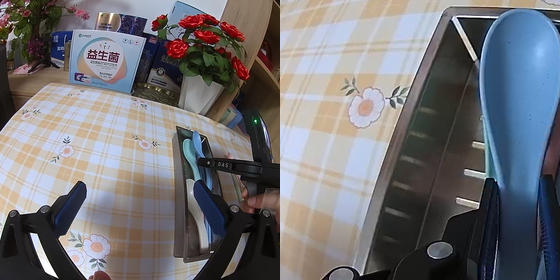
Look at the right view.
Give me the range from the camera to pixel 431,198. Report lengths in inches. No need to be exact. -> roughly 7 in
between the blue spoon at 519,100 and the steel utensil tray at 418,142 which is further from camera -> the steel utensil tray
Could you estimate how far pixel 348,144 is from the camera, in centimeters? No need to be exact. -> roughly 22 cm
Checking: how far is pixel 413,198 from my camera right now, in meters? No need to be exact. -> roughly 0.16 m
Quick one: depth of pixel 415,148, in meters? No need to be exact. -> roughly 0.16 m
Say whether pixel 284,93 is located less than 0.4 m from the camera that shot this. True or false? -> true
